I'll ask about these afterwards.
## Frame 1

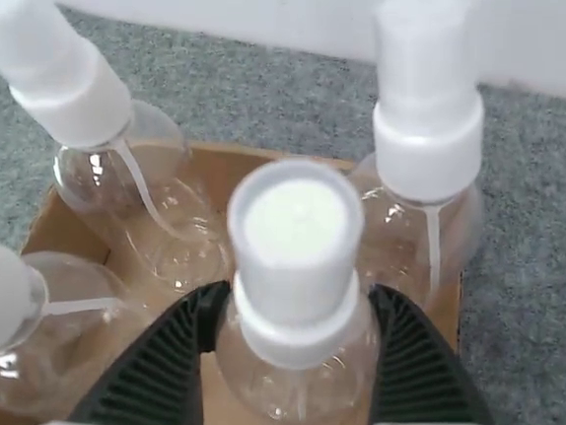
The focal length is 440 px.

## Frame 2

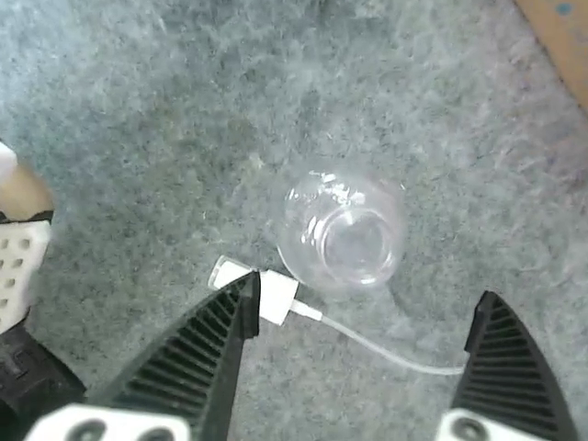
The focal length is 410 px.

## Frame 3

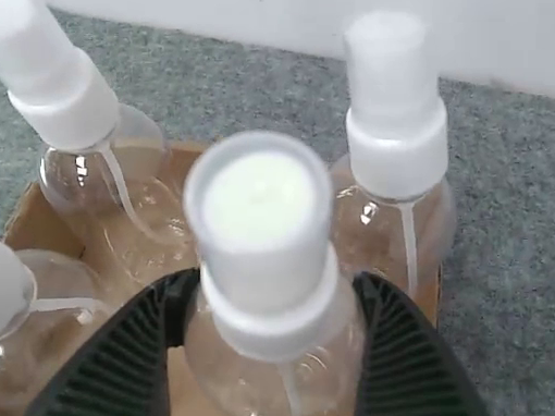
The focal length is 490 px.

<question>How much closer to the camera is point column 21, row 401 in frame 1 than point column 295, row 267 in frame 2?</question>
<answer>99 millimetres</answer>
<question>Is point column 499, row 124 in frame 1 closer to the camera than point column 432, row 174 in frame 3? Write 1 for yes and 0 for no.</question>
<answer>0</answer>
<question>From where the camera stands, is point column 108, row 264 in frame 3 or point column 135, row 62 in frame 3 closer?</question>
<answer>point column 108, row 264 in frame 3</answer>
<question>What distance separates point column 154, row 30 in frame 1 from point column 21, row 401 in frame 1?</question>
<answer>about 269 millimetres</answer>
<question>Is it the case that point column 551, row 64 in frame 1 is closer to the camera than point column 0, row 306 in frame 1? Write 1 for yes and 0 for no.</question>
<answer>0</answer>
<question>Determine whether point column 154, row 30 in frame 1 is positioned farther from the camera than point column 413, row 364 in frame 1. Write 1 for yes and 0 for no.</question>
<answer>1</answer>
